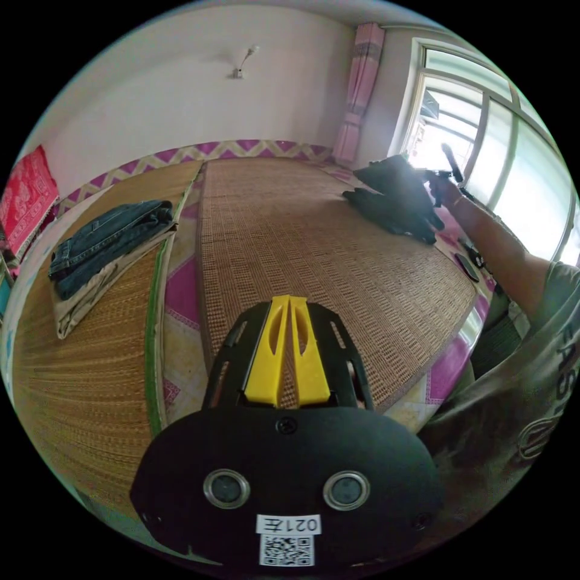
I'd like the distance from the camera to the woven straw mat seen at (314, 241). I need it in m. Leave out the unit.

0.493

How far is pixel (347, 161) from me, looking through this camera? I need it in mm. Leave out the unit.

1606

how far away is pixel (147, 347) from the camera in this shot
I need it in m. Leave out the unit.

0.223

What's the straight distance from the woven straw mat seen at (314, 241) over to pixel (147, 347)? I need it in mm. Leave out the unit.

485

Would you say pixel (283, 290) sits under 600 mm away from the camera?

Yes

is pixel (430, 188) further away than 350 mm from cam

Yes

